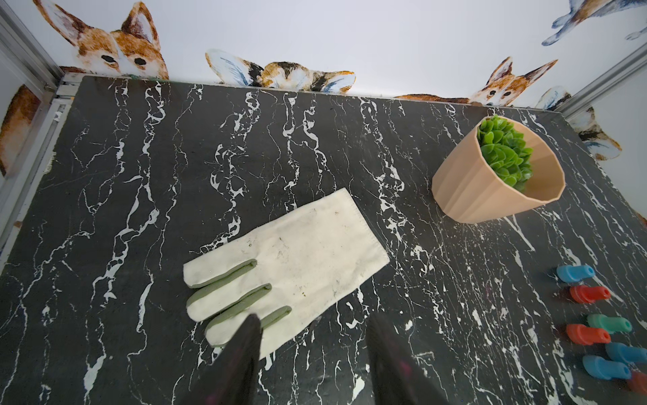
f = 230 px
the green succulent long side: 9.9 cm
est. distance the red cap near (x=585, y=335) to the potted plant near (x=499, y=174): 26.8 cm
